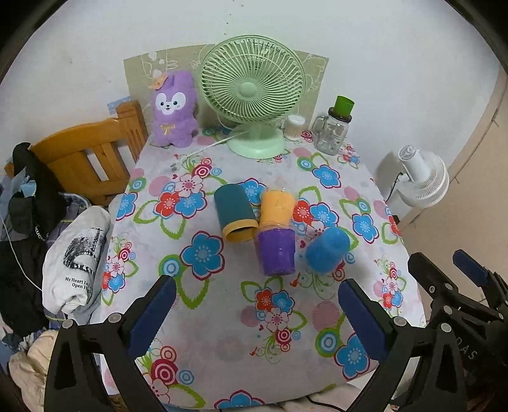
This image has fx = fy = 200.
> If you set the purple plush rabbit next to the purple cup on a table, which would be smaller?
purple cup
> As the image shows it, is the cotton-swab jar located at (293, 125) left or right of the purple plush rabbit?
right
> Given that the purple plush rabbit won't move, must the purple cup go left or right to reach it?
left
